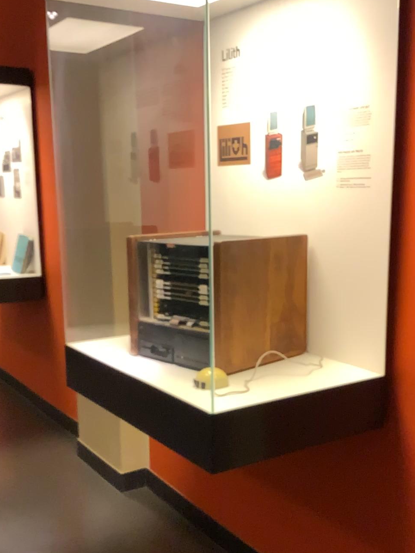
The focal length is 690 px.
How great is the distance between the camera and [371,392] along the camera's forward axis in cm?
189

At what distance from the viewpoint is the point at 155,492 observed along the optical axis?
3193 mm

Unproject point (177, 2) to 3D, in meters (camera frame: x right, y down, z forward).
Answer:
(-0.09, -0.84, 2.20)

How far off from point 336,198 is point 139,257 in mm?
617

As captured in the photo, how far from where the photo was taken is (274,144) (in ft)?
7.38

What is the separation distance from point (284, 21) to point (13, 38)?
2509 mm

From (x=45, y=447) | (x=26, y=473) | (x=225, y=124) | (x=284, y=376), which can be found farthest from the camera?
(x=45, y=447)

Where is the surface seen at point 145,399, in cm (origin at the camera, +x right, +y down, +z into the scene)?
(-17, 34, 188)

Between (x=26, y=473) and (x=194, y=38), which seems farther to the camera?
(x=26, y=473)

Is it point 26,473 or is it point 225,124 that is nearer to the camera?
point 225,124

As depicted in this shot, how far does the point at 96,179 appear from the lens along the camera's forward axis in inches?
124

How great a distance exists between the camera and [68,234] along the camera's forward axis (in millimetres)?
3418

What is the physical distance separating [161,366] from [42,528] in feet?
4.34

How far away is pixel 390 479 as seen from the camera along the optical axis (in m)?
1.94

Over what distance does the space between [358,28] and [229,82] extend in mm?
637

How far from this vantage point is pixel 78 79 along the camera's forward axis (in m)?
3.27

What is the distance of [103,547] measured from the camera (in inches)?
107

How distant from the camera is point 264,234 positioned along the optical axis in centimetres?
229

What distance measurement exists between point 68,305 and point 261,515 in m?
1.55

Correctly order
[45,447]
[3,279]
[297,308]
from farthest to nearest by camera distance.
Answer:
[3,279] → [45,447] → [297,308]

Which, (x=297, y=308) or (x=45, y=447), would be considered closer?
(x=297, y=308)

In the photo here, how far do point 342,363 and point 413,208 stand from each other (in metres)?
0.49

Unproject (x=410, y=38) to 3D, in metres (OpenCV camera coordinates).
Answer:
(0.51, -0.60, 1.78)
